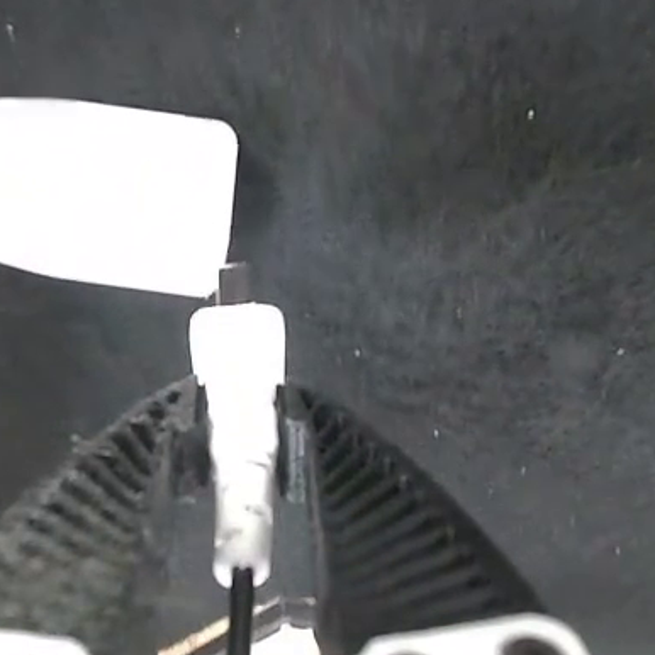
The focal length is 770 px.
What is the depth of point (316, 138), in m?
0.15
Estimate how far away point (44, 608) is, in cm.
8.2
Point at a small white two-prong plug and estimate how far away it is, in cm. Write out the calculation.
Position in the image: (238, 392)
Edges: (237, 306), (237, 565)
Size in pixels = 565 - 306 = 259 px
Physical size ≈ 4.1 cm
Distance = focal length · physical size / size in pixels = 770 · 4.1 / 259 = 12.2 cm
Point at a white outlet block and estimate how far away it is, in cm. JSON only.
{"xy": [99, 214], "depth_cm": 14.1}
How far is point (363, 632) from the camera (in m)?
0.08
